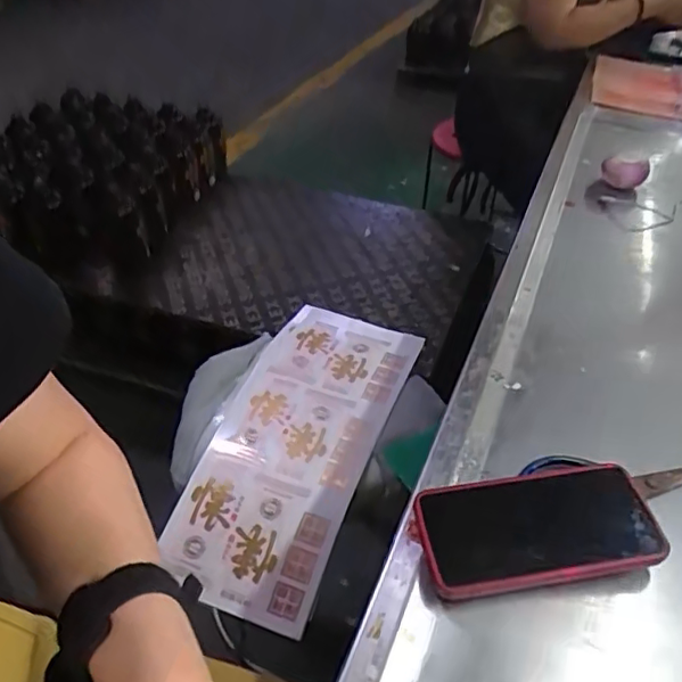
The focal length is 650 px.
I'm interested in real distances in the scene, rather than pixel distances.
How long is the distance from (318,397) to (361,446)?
0.100 metres

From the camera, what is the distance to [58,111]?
5.566ft

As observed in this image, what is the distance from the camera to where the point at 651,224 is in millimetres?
893

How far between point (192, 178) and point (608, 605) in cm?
138.8

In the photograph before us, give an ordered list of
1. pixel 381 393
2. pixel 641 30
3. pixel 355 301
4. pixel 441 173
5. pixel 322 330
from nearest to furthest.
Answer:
pixel 381 393, pixel 322 330, pixel 355 301, pixel 641 30, pixel 441 173

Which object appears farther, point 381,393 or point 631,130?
point 631,130

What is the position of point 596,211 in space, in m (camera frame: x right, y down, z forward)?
(0.360, -0.183, 0.916)

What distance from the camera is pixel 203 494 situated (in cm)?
79.9

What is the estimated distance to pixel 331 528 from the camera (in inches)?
30.84

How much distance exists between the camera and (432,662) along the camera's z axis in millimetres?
405

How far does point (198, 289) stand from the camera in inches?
53.97

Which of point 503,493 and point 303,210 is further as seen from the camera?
point 303,210

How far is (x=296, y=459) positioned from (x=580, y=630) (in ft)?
1.535

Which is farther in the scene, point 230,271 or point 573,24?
point 573,24

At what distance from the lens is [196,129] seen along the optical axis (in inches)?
64.80

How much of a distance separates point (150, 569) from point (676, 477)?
423 mm

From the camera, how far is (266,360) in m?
0.974

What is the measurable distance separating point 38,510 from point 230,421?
0.541 meters

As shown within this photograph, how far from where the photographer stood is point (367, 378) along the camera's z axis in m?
0.947

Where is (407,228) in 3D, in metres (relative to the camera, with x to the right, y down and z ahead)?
(0.158, -0.269, 1.555)

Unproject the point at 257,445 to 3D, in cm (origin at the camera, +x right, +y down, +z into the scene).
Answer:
(-11.0, 13.9, 85.8)

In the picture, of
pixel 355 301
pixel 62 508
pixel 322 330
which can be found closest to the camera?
pixel 62 508

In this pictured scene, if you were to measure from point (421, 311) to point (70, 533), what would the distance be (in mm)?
1033
